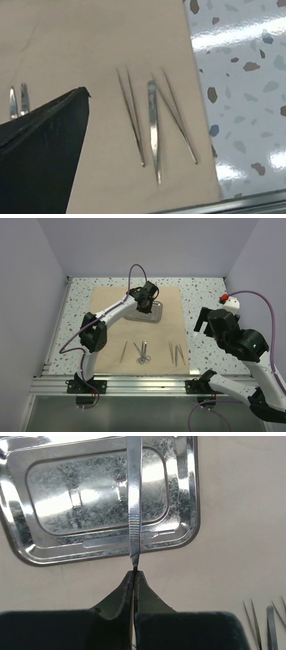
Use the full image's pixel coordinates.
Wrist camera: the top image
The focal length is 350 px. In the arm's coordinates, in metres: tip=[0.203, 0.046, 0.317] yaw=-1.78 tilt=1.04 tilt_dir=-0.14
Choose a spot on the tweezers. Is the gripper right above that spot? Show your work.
Tweezers: at (154, 121)
Spot straight below the gripper: (219, 106)
Error right in the image ≈ -0.084 m
Error up in the image ≈ -0.020 m
Image right, in the arm's axes = (cos(yaw), sin(yaw)) = (cos(-1.78), sin(-1.78)) = (-0.208, -0.978)
Image up, in the arm's axes = (-sin(yaw), cos(yaw)) = (0.978, -0.208)
Move = error right × image right + error up × image up = -0.084 × (-0.208, -0.978) + (-0.020) × (0.978, -0.208) = (-0.002, 0.086) m
Goal = tip + move = (0.203, 0.046) + (-0.002, 0.086) = (0.201, 0.132) m
Distance to move = √((-0.002)² + 0.086²) = 0.086 m
Lined up (within 0.02 m)? 0.086 ≥ 0.02, so no
